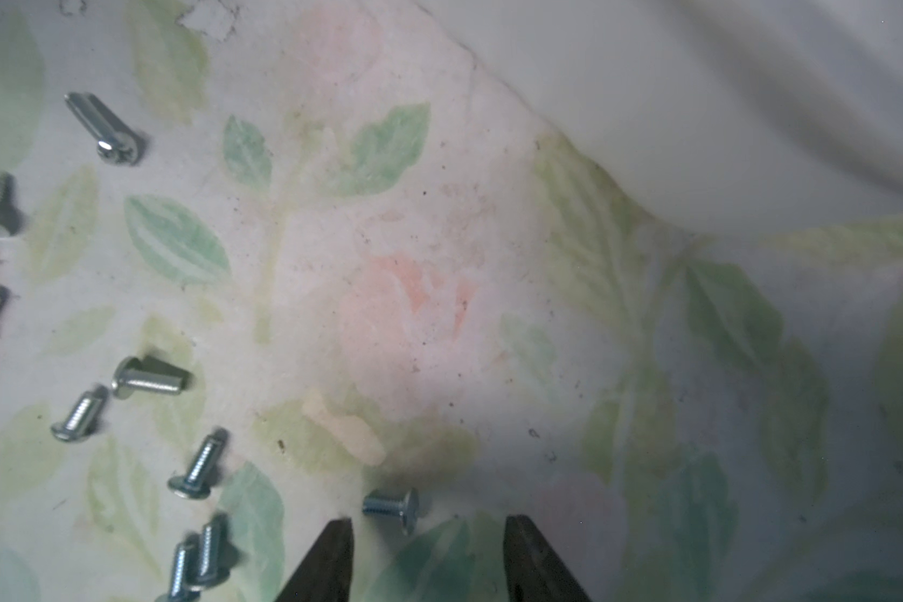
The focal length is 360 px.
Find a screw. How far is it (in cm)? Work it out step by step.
Position in the image: (379, 505)
Edges: (363, 502), (417, 512)
Apparent span = √((417 - 363)² + (512 - 502)²) = 55 px
Actual span ≈ 1.6 cm
Distance from the camera = focal length × actual span / apparent span = 360 × 1.6 / 55 = 10.5 cm
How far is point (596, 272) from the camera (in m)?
0.11
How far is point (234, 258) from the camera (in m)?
0.11
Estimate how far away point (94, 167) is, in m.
0.11
